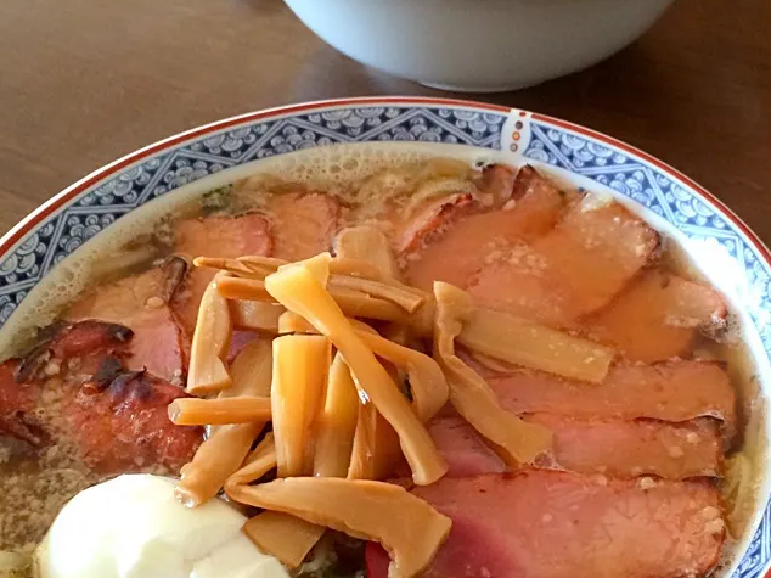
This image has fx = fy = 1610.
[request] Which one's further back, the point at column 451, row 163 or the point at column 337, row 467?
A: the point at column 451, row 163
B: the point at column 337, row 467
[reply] A
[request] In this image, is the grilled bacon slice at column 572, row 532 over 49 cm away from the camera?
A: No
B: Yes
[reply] A
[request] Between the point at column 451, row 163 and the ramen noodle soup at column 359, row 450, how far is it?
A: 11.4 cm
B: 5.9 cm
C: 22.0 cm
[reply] A
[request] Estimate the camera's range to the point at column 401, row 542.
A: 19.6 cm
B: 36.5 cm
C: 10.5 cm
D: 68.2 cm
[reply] B
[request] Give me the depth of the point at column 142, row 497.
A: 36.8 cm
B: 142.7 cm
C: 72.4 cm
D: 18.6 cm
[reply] A
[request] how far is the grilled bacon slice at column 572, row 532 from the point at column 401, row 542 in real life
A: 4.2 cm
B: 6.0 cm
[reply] A
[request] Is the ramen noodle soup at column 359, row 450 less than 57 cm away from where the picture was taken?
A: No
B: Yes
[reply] B
